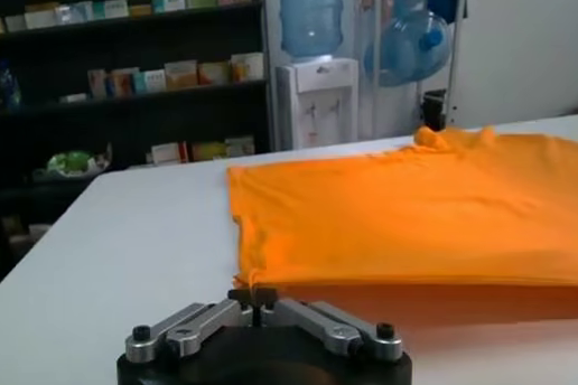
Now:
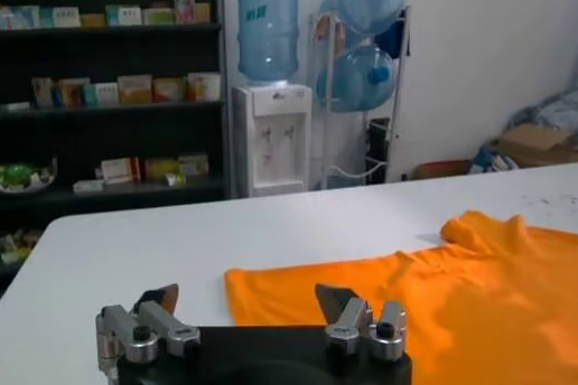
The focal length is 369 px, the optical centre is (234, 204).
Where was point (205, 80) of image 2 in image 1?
[248, 60]
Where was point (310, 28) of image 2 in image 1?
out of view
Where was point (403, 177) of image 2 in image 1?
hidden
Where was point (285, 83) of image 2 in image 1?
[329, 57]
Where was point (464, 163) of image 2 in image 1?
hidden
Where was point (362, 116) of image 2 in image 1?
[415, 90]
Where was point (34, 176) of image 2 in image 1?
[90, 161]
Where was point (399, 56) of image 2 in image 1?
[454, 20]
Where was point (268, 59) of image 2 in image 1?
[311, 33]
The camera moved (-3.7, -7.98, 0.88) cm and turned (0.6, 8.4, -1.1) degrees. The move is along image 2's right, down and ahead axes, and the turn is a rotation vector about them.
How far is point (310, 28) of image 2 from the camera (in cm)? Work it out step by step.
Match in image 1: out of view, so can't triangulate
Estimated depth ≈ 170.1 cm
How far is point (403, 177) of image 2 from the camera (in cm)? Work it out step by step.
Match in image 1: hidden, so can't triangulate
Estimated depth ≈ 227.7 cm
